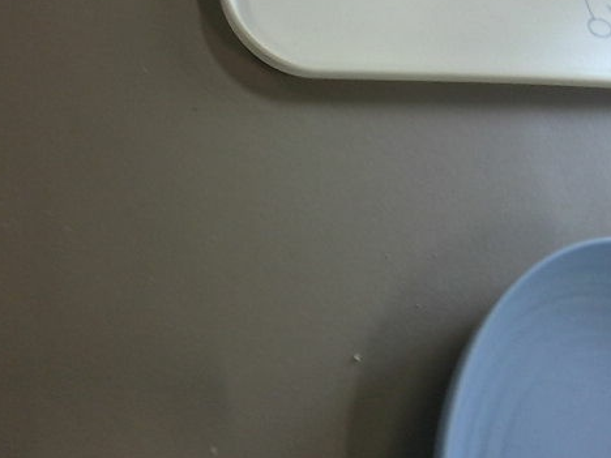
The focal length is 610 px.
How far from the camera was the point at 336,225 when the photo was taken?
28.1 cm

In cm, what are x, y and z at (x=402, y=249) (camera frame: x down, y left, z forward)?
(1.0, -4.6, 29.0)

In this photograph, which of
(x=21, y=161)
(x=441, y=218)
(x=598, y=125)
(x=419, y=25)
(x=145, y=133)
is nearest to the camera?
(x=21, y=161)

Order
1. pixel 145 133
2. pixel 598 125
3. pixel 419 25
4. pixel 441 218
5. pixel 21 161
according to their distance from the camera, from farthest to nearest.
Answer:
1. pixel 598 125
2. pixel 419 25
3. pixel 441 218
4. pixel 145 133
5. pixel 21 161

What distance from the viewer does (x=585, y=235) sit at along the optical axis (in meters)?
0.33

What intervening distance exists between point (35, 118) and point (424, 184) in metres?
0.18

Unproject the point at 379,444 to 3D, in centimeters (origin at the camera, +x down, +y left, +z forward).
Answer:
(9.1, -3.1, 26.1)

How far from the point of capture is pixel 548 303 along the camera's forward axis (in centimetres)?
29.5

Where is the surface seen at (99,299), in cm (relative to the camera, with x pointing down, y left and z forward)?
(2.7, 8.0, 23.6)

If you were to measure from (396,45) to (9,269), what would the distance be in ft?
0.70

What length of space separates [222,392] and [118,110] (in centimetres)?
12.6

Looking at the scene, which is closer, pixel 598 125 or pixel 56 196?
pixel 56 196

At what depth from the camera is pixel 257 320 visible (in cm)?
25.6

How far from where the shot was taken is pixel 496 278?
0.30 meters

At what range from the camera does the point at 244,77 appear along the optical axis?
0.929 ft

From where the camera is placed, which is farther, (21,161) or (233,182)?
(233,182)

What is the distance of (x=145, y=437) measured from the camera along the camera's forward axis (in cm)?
23.0

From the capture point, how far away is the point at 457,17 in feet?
1.11

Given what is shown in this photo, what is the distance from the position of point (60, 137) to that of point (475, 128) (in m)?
0.21

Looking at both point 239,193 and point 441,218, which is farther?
point 441,218

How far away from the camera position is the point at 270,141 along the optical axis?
28.0 cm

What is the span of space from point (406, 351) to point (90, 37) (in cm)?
19.7

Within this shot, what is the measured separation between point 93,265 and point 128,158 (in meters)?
0.05
